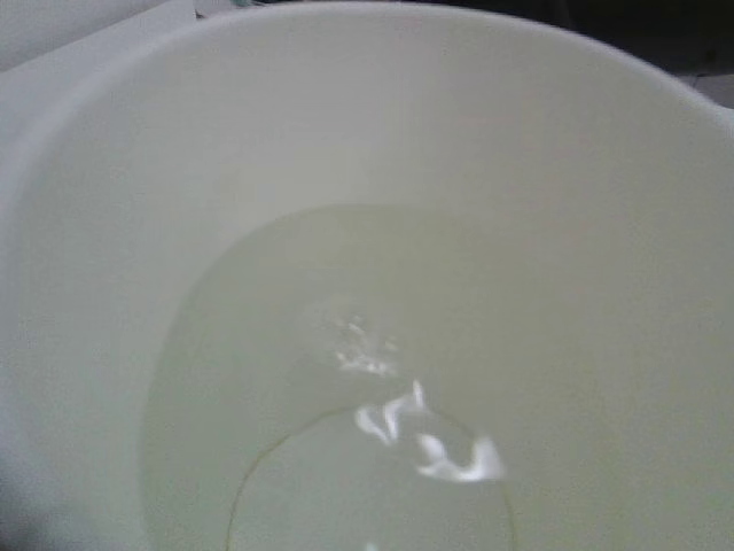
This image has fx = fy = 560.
If I'm looking through this camera, how far away is point (6, 117)? 14.1 inches.
